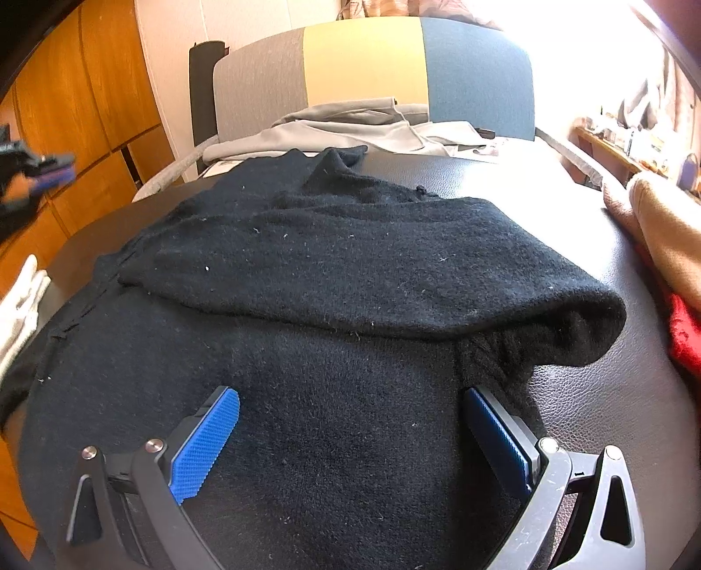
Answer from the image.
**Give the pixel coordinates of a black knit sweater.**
(351, 263)

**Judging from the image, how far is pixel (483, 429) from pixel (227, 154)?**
87.0 centimetres

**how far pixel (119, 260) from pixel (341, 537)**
33.9 centimetres

